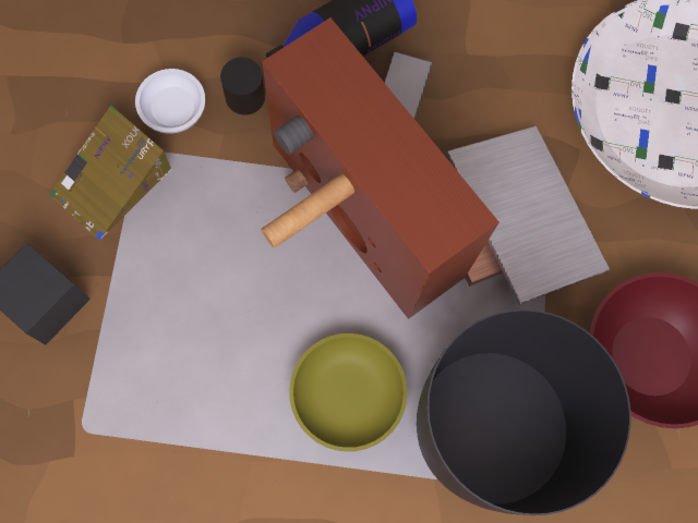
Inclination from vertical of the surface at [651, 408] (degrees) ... 42 deg
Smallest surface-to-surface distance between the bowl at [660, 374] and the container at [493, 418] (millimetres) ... 19 mm
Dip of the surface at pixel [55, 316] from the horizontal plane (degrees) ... 90 deg
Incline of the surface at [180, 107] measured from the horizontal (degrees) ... 0 deg
